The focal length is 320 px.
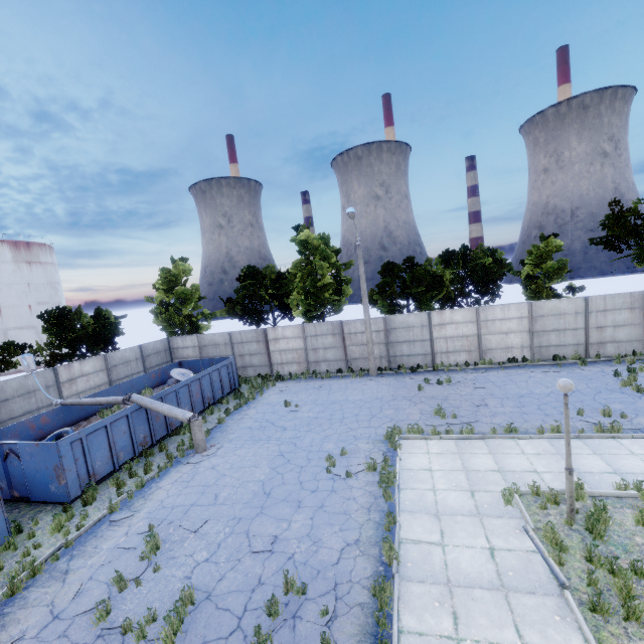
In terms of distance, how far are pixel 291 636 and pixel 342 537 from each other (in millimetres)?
2420

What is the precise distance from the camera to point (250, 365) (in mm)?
24578

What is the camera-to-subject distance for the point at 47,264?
46.1 metres

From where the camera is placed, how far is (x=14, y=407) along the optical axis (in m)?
15.5

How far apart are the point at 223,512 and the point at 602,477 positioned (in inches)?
426

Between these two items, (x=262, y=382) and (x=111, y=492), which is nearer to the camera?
(x=111, y=492)

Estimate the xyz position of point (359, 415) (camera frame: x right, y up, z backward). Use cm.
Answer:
(179, -441, -1527)

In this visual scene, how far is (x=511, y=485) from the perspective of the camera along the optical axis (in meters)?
8.67

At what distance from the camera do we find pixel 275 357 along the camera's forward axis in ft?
78.8

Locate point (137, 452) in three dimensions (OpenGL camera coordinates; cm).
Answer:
(-775, -547, -1352)

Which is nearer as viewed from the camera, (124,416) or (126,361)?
(124,416)

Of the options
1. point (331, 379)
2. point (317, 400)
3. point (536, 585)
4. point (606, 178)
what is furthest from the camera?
point (606, 178)

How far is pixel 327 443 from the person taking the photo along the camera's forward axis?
12.9 m

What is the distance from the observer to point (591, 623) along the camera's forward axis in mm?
5488

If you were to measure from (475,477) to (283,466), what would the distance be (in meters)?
6.35

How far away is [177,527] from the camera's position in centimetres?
900

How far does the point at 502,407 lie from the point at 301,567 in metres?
11.0

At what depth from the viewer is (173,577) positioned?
748cm

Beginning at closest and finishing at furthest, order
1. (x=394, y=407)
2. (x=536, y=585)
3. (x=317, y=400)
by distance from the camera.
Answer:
(x=536, y=585)
(x=394, y=407)
(x=317, y=400)

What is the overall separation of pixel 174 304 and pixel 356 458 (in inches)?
889

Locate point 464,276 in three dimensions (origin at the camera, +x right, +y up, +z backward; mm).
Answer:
(11359, 3652, -25688)

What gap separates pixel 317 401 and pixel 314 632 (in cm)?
1190

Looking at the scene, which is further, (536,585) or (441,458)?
(441,458)
